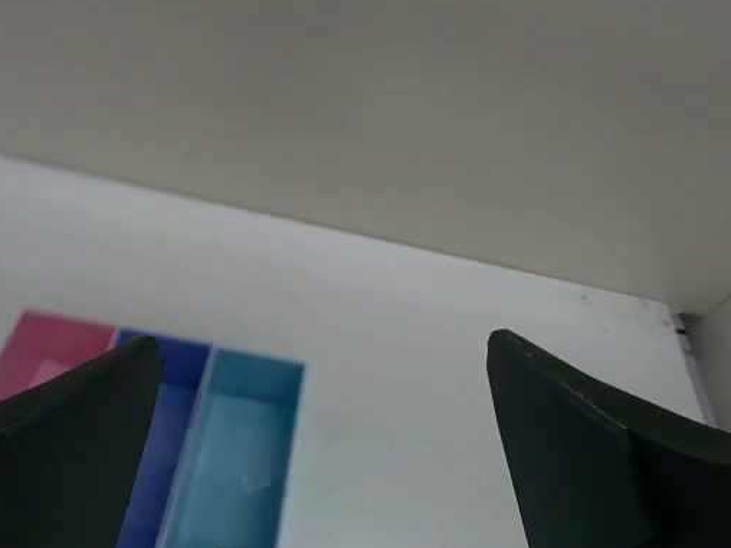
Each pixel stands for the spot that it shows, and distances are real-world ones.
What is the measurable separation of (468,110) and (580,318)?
276mm

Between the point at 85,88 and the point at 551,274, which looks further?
the point at 551,274

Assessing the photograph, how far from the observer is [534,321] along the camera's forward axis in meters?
0.63

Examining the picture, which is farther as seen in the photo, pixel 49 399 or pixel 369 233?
pixel 369 233

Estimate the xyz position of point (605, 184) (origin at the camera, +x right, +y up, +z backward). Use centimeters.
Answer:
(23.9, 8.9, -57.7)

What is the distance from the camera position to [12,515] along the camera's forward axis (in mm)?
81

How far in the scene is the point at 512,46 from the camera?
0.48m

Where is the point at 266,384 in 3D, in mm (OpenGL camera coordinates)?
(-84, -94, -479)

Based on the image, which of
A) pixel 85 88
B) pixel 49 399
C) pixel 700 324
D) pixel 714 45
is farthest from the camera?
pixel 700 324

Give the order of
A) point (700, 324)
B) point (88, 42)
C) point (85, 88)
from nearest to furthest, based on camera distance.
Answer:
1. point (88, 42)
2. point (85, 88)
3. point (700, 324)

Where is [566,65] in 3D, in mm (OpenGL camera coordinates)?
(170, 177, -486)

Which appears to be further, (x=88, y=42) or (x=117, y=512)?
(x=88, y=42)

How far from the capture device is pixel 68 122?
1.873 feet

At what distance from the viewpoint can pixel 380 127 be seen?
547 millimetres

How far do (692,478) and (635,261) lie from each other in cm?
64.9

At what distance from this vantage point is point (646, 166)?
55.6 centimetres

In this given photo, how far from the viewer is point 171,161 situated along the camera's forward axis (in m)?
0.60

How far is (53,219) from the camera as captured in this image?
0.57 m

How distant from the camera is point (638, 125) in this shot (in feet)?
1.72

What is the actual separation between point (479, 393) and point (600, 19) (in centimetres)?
34.1

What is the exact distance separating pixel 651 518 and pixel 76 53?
583 millimetres

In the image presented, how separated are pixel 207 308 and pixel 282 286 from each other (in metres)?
0.08

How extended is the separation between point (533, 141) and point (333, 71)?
20.0cm
